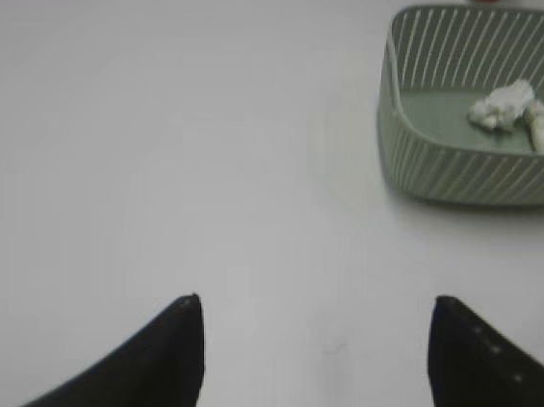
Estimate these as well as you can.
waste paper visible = Yes.
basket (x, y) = (x=479, y=173)
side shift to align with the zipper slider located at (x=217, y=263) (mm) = Not found.
